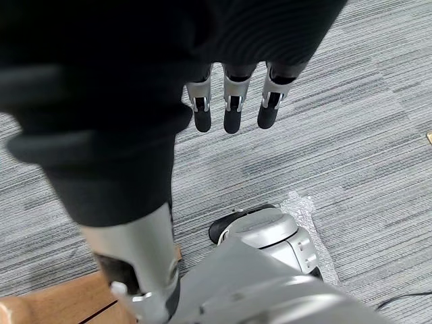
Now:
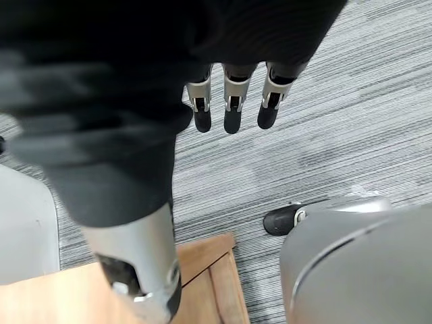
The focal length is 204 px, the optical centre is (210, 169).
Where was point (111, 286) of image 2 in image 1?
on the gripper
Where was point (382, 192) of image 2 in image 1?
[314, 197]
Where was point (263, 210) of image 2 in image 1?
[209, 220]
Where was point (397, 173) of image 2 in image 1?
[326, 179]
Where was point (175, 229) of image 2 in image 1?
hidden
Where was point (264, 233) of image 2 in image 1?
[210, 244]
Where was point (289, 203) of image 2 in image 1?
[234, 211]
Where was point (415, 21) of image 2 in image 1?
[342, 40]
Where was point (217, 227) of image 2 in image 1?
hidden
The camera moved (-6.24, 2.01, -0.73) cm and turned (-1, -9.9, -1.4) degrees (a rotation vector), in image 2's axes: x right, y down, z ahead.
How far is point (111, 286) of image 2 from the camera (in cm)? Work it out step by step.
In image 1: it moves with the camera, so can't triangulate
Depth ≈ 7.2 cm
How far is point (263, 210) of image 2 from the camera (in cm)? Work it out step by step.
In image 1: (209, 220)
Lens distortion: small
With the camera's turn undone = (209, 220) rotated by (1, 9.9, 1.4) degrees = (243, 217)
Shift in x = 243 - 263 = -20 px
Pixels from centre = 243 - 210 = 33 px
Depth = (focal length × move right - pixels from centre × move ahead) / shift = (204 × (-6.24) - 33 × (-0.73)) / (-20) = (-1272.96 - (-24.09)) / (-20) = -1248.87 / (-20) = 62.4 cm
